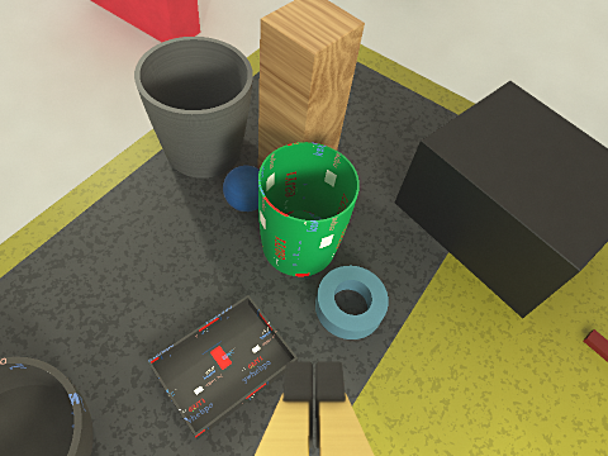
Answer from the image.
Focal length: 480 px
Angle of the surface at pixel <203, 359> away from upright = 90°
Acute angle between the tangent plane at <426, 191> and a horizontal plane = 90°
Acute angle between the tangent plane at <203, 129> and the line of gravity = 6°
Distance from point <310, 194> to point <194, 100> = 16.1 centimetres
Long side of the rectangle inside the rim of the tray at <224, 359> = 8.8 centimetres
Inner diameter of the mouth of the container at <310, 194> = 7.4 centimetres
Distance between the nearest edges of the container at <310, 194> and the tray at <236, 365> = 3.8 centimetres
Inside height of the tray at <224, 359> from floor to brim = 1.2 centimetres
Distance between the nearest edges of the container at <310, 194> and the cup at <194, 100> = 5.8 centimetres
